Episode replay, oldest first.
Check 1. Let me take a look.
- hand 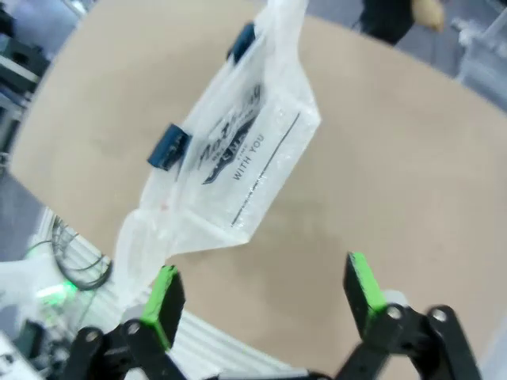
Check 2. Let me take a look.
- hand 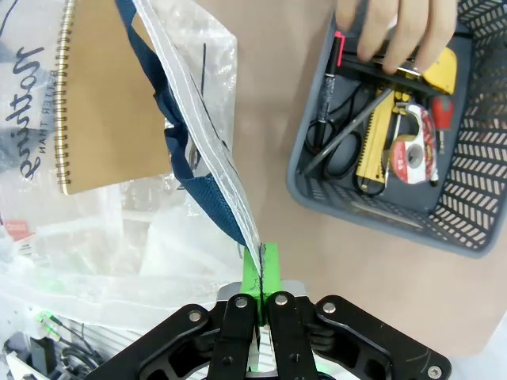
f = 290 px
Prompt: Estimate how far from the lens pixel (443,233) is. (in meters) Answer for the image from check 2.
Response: 0.268 m.

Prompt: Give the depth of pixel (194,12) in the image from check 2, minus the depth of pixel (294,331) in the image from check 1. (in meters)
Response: -0.118 m.

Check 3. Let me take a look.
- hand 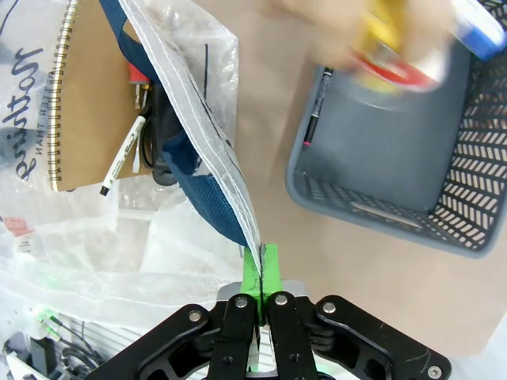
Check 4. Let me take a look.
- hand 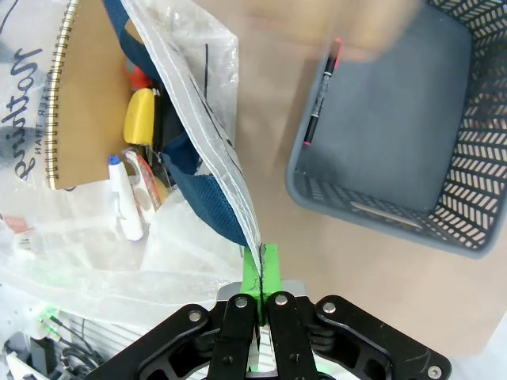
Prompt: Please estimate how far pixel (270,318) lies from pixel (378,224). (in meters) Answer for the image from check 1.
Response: 0.230 m.

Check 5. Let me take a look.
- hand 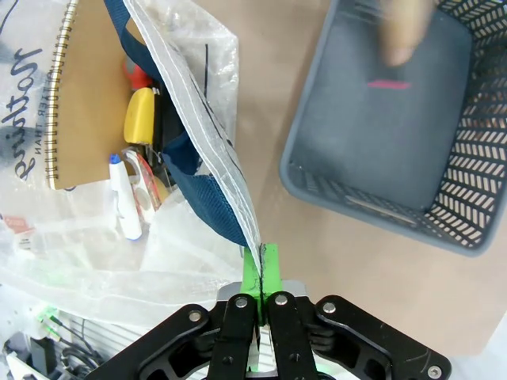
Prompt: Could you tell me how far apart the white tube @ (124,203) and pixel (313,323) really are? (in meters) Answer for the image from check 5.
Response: 0.258 m.

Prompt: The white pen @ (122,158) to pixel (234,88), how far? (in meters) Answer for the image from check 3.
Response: 0.153 m.

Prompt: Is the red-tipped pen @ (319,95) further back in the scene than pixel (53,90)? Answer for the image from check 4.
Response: Yep.

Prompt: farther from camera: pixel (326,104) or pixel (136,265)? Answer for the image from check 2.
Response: Pixel (136,265).

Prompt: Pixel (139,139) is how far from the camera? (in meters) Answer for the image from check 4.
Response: 0.261 m.

